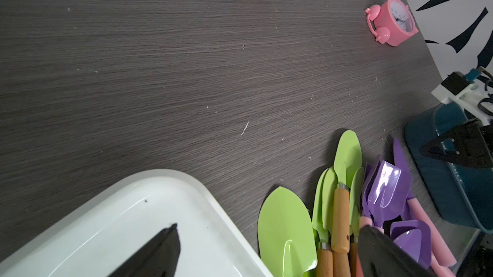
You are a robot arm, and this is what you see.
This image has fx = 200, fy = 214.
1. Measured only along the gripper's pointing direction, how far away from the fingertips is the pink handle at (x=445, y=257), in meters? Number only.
0.133
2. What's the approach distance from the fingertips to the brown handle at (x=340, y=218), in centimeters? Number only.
12.0
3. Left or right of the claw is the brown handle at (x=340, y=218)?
right
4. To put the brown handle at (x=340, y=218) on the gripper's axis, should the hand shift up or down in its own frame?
down
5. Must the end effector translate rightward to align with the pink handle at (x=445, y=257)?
Yes
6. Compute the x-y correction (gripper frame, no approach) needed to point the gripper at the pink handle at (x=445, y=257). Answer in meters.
right 0.295 / down 0.232
